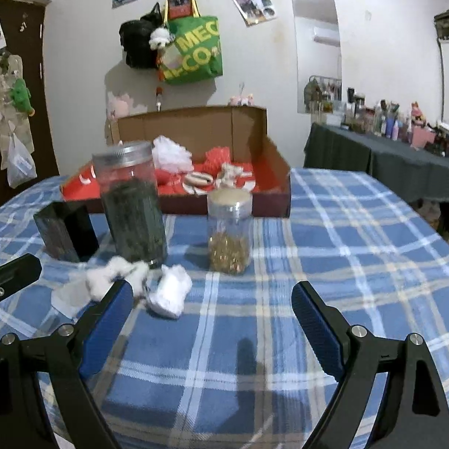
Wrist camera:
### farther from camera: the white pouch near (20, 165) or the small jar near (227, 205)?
The white pouch is deeper.

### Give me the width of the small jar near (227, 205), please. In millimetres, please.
Probably around 39 millimetres.

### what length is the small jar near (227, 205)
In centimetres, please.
It comes to about 8.3 centimetres.

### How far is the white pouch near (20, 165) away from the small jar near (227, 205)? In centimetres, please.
The distance is about 141.2 centimetres.

